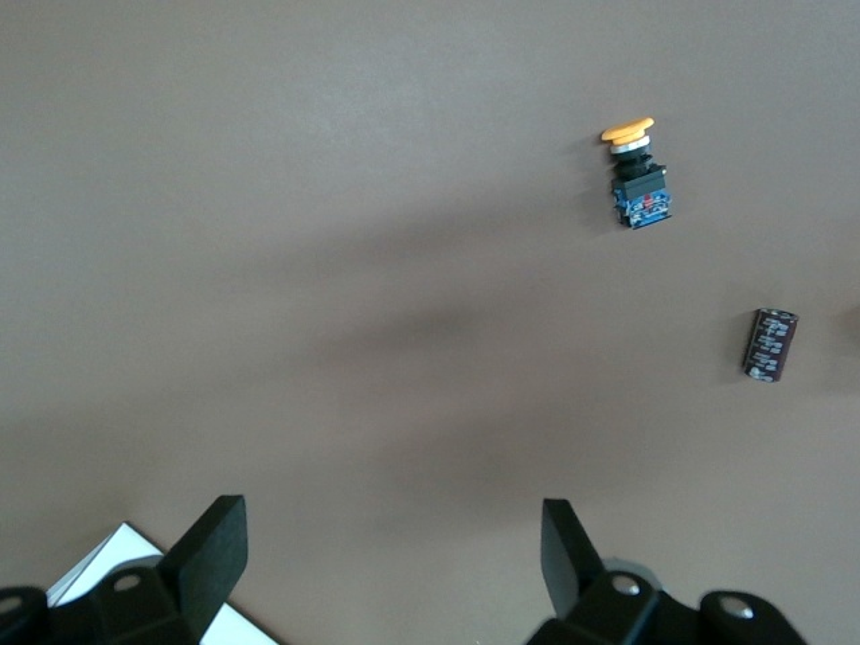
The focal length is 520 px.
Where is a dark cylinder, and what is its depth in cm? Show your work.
Location: (771, 344)
Endpoints: (758, 380), (778, 309)
Size in the image = sqrt((778 - 758)**2 + (380 - 309)**2) = 74 px
True size ~ 6.6 cm
Depth = focal length * true size / size in the image = 520 * 6.6 / 74 = 46.4 cm
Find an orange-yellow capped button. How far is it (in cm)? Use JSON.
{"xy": [636, 175], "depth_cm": 40.8}
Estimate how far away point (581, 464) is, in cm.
51.6
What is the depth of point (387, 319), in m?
0.46
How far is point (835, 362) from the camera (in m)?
0.49
